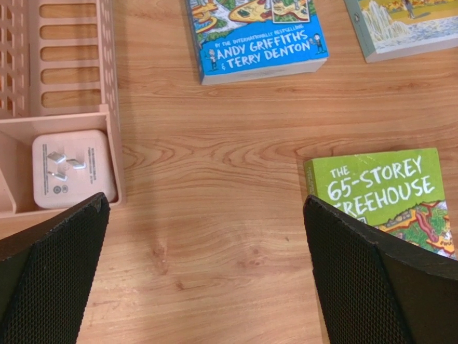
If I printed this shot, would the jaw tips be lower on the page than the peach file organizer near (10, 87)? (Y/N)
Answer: Y
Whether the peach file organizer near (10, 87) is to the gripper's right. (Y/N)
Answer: N
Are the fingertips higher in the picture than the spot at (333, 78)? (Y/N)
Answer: N
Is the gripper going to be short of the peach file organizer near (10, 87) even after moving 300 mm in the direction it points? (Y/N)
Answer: N
